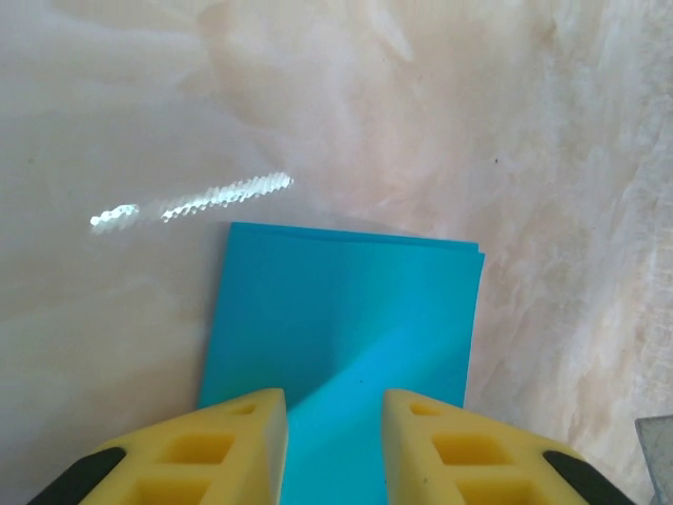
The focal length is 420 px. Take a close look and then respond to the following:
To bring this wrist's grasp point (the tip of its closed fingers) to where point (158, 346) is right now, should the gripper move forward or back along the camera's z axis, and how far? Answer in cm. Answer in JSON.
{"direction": "back", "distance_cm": 1.7}

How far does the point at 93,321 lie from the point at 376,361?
2.81 inches

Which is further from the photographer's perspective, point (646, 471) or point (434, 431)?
point (646, 471)

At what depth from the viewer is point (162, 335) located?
0.251ft

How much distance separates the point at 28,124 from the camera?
0.061m

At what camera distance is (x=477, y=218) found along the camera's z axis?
5.39 inches

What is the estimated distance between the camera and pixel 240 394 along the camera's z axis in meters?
0.088

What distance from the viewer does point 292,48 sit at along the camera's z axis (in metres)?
0.087

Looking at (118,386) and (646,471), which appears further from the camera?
(646,471)

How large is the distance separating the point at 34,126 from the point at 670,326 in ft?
1.355

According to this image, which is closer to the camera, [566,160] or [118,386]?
[118,386]

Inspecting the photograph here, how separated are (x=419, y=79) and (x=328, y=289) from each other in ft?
0.205

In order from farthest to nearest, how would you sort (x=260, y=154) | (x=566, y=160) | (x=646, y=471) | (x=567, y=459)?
(x=646, y=471) → (x=566, y=160) → (x=260, y=154) → (x=567, y=459)

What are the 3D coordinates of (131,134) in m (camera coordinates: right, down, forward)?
(-0.033, -0.021, 0.069)

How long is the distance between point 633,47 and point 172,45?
0.237m

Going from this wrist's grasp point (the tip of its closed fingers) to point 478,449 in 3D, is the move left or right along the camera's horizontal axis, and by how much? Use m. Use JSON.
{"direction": "right", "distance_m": 0.025}

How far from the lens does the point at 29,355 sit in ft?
0.210

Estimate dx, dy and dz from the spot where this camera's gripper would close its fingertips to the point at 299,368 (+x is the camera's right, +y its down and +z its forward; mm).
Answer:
(-8, -8, 4)

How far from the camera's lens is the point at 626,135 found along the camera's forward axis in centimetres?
21.5

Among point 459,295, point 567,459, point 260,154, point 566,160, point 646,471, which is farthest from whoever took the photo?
point 646,471

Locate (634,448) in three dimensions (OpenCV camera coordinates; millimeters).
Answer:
(218, 137, 292)

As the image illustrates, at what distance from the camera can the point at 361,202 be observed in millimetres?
104

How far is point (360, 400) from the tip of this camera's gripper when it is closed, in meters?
0.020

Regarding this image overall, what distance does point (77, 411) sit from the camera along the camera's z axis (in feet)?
0.226

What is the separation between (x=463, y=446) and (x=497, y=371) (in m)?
0.096

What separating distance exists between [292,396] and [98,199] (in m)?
0.059

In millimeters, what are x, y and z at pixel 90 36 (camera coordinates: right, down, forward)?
(-37, -34, 64)
